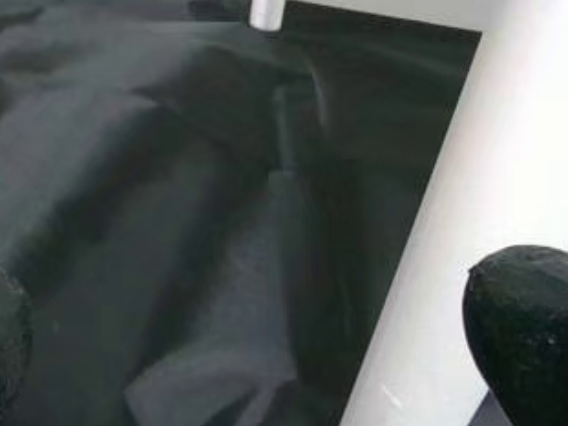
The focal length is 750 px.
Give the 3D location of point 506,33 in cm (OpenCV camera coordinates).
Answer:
(4.0, -3.2, 14.2)

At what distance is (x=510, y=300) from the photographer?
92mm

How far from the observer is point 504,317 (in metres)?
0.09

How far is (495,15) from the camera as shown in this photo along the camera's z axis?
0.472ft

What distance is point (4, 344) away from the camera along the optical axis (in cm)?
8.6

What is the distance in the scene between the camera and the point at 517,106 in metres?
0.14

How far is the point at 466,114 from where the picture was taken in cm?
15.1

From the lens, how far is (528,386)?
0.09m

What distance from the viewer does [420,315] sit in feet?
0.54

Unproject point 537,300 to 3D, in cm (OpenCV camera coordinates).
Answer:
(2.8, 1.0, 8.7)

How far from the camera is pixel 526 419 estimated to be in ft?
0.30

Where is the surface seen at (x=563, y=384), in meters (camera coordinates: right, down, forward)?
(0.029, 0.018, 0.083)
